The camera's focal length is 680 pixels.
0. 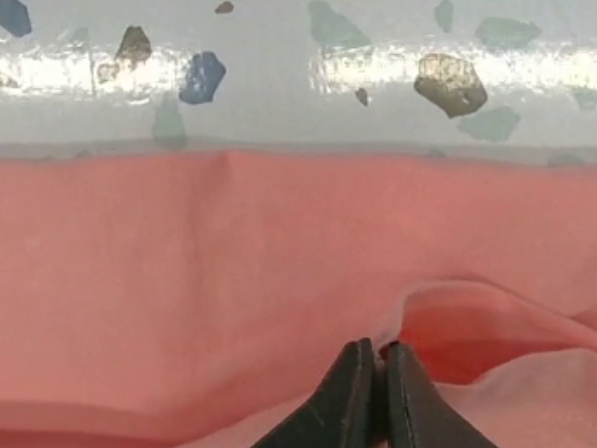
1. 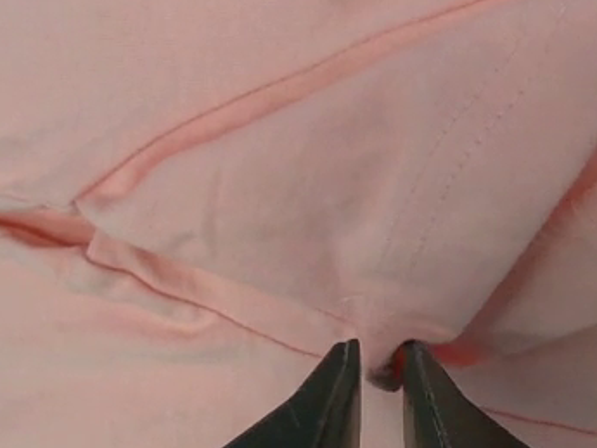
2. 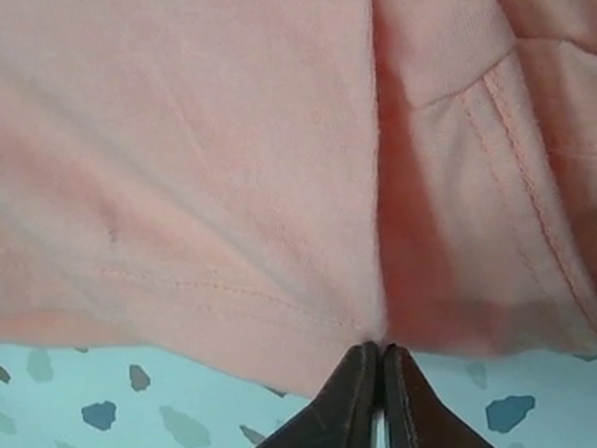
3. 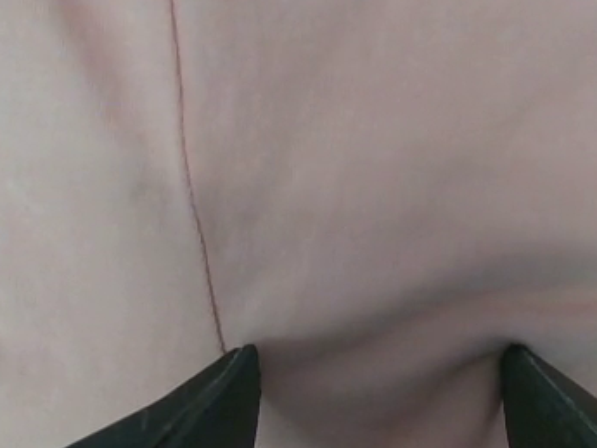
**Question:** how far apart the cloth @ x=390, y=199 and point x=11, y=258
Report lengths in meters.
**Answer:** 0.086 metres or so.

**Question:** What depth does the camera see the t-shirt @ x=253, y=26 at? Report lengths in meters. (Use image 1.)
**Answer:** About 0.154 metres from the camera.

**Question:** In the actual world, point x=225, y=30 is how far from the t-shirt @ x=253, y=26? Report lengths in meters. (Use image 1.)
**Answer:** Close to 0.007 metres.

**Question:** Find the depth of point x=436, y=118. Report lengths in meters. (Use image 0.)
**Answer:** That's 0.194 metres.

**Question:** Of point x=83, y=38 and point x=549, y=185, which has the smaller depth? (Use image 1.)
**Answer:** That's point x=549, y=185.

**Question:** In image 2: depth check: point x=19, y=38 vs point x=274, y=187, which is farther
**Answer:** I'd go with point x=19, y=38.

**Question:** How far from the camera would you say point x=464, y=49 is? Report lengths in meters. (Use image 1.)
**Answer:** I'd estimate 0.125 metres.

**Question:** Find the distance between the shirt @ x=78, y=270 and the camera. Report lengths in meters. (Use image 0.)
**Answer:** The shirt @ x=78, y=270 sits about 0.200 metres away.

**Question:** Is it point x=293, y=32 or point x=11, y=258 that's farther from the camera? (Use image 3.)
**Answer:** That would be point x=11, y=258.

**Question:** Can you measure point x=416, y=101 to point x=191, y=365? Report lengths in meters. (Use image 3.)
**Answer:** About 0.079 metres, straight-line.

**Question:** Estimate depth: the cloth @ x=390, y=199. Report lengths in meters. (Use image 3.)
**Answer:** Depth: 0.133 metres.

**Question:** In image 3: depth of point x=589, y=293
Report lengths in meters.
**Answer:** Roughly 0.130 metres from the viewpoint.

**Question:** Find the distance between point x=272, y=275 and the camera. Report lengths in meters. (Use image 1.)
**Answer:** I'd say 0.160 metres.

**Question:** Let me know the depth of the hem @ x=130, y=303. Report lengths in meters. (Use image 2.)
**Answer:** Roughly 0.188 metres.

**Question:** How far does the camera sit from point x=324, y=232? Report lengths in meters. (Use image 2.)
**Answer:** Approximately 0.146 metres.

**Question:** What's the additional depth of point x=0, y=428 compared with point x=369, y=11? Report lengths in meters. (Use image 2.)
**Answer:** Close to 0.151 metres.

